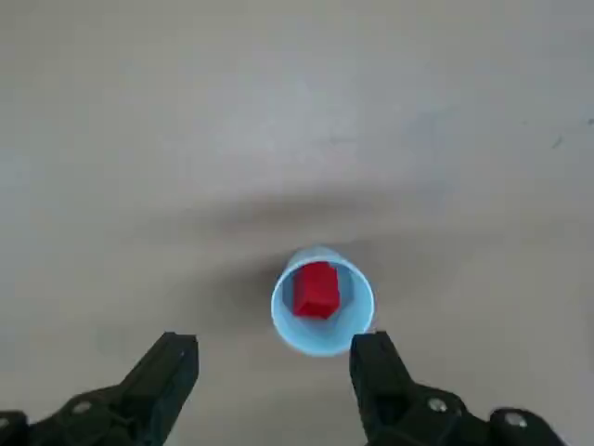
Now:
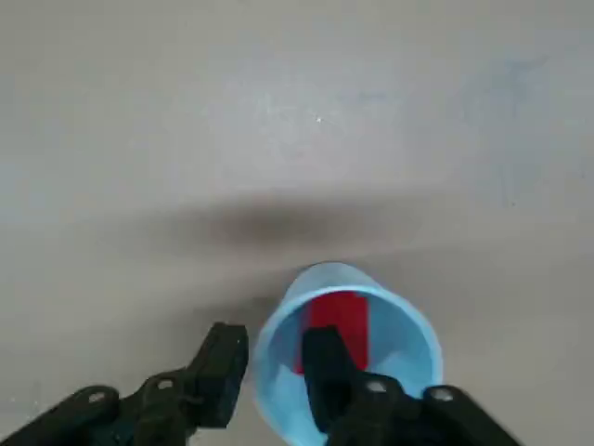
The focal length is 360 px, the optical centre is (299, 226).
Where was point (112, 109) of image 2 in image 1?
[173, 152]
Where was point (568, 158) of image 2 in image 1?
[471, 175]
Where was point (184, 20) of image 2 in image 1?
[217, 95]
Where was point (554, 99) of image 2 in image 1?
[459, 137]
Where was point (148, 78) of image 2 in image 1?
[195, 132]
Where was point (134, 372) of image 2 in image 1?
[189, 321]
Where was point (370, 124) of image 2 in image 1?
[339, 156]
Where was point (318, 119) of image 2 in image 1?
[305, 155]
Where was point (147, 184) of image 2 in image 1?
[196, 199]
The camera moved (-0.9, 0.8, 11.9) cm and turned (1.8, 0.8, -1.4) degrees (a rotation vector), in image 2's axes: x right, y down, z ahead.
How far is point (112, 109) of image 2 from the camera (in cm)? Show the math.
Match in image 1: (173, 152)
Lens distortion: small
Corrected for the turn = (173, 152) rotated by (-1.8, -0.8, 1.4) degrees = (170, 160)
Disparity in x = 170 - 112 = 58 px
Pixels from centre = 170 - 299 = -129 px
Depth = (focal length * move right - pixels from centre * move ahead) / disparity = (360 * (-0.9) - (-129) * 11.9) / 58 = (-324 - (-1535.1)) / 58 = 1211.1 / 58 = 20.9 cm
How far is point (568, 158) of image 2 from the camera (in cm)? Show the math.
Match in image 1: (471, 175)
Lens distortion: small
Corrected for the turn = (471, 175) rotated by (-1.8, -0.8, 1.4) degrees = (465, 191)
Disparity in x = 465 - 568 = -103 px
Pixels from centre = 465 - 299 = 166 px
Depth = (focal length * move right - pixels from centre * move ahead) / disparity = (360 * (-0.9) - 166 * 11.9) / (-103) = (-324 - 1975.4) / (-103) = -2299.4 / (-103) = 22.3 cm
